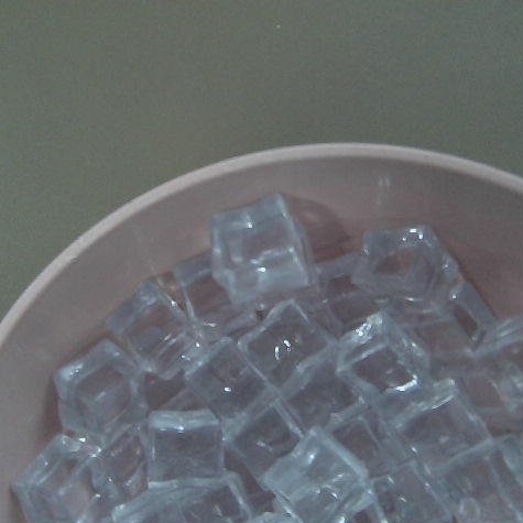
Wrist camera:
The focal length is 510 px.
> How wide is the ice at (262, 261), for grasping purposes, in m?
0.029 m
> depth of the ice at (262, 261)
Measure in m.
0.146 m
